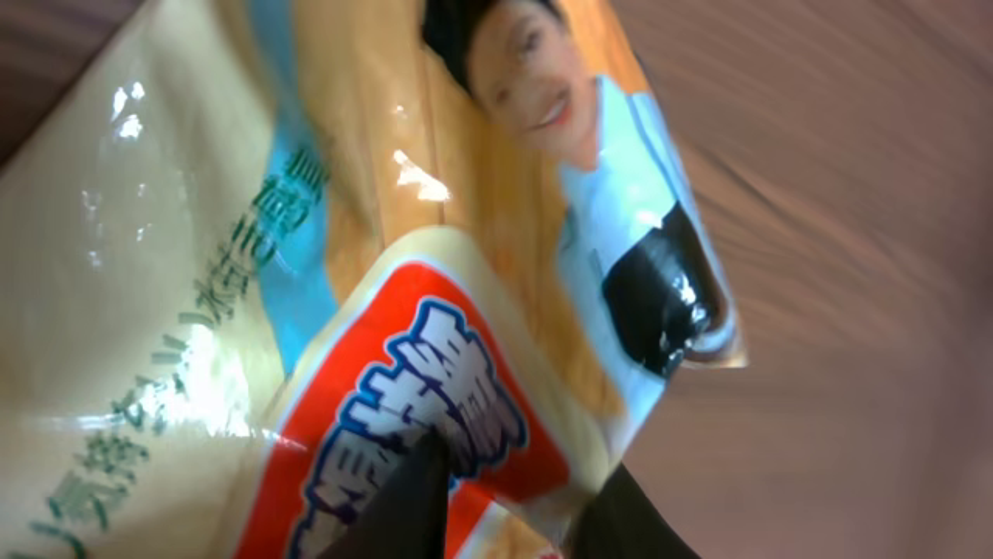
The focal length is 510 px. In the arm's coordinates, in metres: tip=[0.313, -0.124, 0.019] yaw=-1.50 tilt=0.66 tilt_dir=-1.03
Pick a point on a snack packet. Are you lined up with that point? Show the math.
Snack packet: at (357, 224)
Going straight down, the gripper lands at: (420, 402)
Offset right in the image ≈ -0.015 m
Offset up in the image ≈ 0.042 m
Image right, in the arm's axes = (cos(yaw), sin(yaw)) = (cos(-1.50), sin(-1.50)) = (0.071, -0.997)
Image up, in the arm's axes = (-sin(yaw), cos(yaw)) = (0.997, 0.071)
Move = offset right · image right + offset up · image up = -0.015 · (0.071, -0.997) + 0.042 · (0.997, 0.071) = (0.041, 0.018) m
Target = tip + move = (0.313, -0.124) + (0.041, 0.018) = (0.354, -0.106) m
Distance to move = √(0.041² + 0.018²) = 0.045 m
Lined up (within 0.02 m)? 0.045 ≥ 0.02, so no
